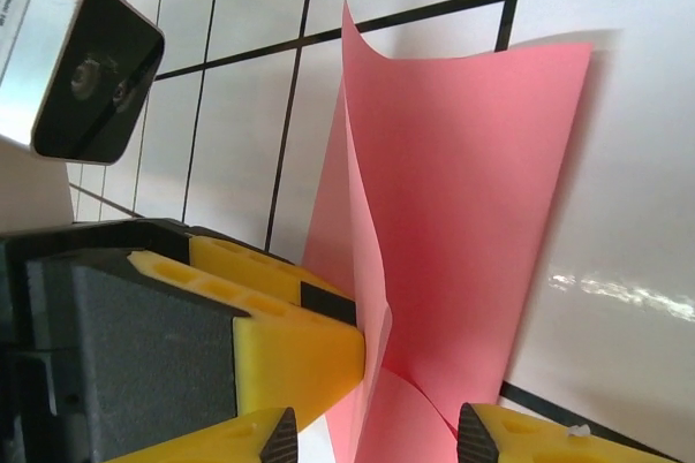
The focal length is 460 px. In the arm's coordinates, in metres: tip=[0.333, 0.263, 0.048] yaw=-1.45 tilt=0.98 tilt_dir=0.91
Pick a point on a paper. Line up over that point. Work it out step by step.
Paper: pixel (444, 156)
Going straight down, the gripper lands at: (480, 408)
Offset right in the image ≈ -0.006 m
Offset up in the image ≈ 0.069 m
Image right, in the arm's axes = (cos(yaw), sin(yaw)) = (cos(-1.45), sin(-1.45)) = (0.121, -0.993)
Image up, in the arm's axes = (-sin(yaw), cos(yaw)) = (0.993, 0.121)
Move = offset right × image right + offset up × image up = -0.006 × (0.121, -0.993) + 0.069 × (0.993, 0.121) = (0.068, 0.014) m
Goal = tip + move = (0.333, 0.263) + (0.068, 0.014) = (0.401, 0.277) m
Length of the move = √(0.068² + 0.014²) = 0.069 m
Lined up before the move (within 0.02 m)? 0.069 ≥ 0.02, so no
